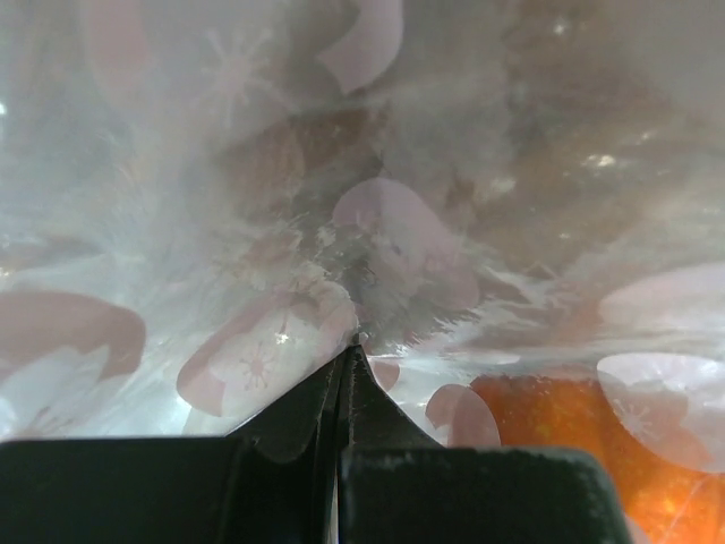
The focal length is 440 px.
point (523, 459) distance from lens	0.033 meters
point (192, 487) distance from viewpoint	0.031 meters
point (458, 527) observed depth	0.030 meters
